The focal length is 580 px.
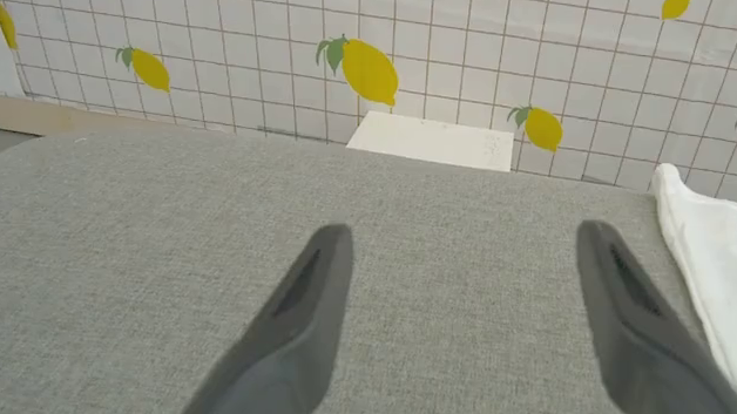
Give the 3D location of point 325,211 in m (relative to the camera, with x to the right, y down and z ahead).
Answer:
(-0.021, 0.002, 0.289)

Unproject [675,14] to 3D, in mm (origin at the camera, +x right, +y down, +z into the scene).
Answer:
(386, -246, 690)

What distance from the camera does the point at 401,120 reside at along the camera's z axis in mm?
866

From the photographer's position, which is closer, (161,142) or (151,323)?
(151,323)

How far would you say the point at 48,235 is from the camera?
0.28m

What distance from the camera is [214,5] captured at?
84.8cm

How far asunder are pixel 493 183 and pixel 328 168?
9.3 centimetres

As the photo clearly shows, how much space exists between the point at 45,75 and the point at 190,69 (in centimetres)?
26.3

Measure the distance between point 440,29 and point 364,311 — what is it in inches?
24.88

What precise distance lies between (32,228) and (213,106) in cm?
69.5

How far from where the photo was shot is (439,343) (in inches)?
8.27

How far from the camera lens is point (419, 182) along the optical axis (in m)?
0.32

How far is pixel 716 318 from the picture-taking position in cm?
21.8

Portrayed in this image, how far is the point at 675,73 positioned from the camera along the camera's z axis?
28.71 inches

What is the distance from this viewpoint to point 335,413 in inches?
7.36

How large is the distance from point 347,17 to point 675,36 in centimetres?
43.7

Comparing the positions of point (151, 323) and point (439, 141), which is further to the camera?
point (439, 141)

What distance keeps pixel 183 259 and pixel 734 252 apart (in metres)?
0.25

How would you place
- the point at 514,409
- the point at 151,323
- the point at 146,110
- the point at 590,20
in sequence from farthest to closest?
1. the point at 146,110
2. the point at 590,20
3. the point at 151,323
4. the point at 514,409

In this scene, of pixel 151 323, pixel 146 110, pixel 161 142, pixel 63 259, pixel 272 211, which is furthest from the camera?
pixel 146 110

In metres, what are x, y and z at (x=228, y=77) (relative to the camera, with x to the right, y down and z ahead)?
(-0.213, -0.199, 0.912)

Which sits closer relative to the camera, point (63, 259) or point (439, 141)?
point (63, 259)

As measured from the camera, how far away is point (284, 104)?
0.92 metres
